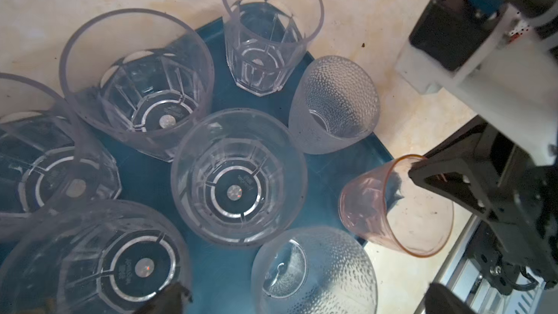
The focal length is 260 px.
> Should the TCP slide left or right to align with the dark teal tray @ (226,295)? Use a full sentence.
To bring the tool in line with the dark teal tray @ (226,295), nudge it left.
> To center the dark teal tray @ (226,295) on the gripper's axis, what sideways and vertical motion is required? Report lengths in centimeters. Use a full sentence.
The alignment correction needed for the dark teal tray @ (226,295) in the tool frame is 6.7 centimeters left and 11.7 centimeters down.
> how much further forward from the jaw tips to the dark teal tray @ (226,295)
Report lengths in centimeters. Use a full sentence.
The forward distance from the fingertips along the gripper's axis to the dark teal tray @ (226,295) is 8.5 centimeters.
